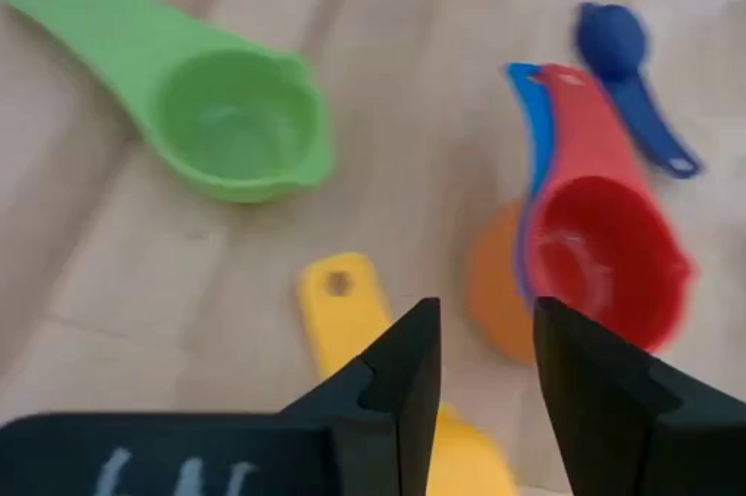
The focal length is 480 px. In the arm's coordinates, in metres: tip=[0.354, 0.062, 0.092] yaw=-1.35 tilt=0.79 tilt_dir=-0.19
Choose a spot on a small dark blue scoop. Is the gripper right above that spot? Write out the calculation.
Small dark blue scoop: pixel (614, 41)
Going straight down, the gripper lands at: (374, 355)
Error right in the picture ≈ 0.135 m
Error up in the picture ≈ 0.192 m
Picture right, in the arm's axes = (cos(yaw), sin(yaw)) = (cos(-1.35), sin(-1.35)) = (0.219, -0.976)
Picture up, in the arm's axes = (-sin(yaw), cos(yaw)) = (0.976, 0.219)
Move = error right × picture right + error up × picture up = 0.135 × (0.219, -0.976) + 0.192 × (0.976, 0.219) = (0.217, -0.090) m
Goal = tip + move = (0.354, 0.062) + (0.217, -0.090) = (0.571, -0.028) m
Length of the move = √(0.217² + (-0.090)²) = 0.235 m
Lined up (within 0.02 m)? 0.235 ≥ 0.02, so no
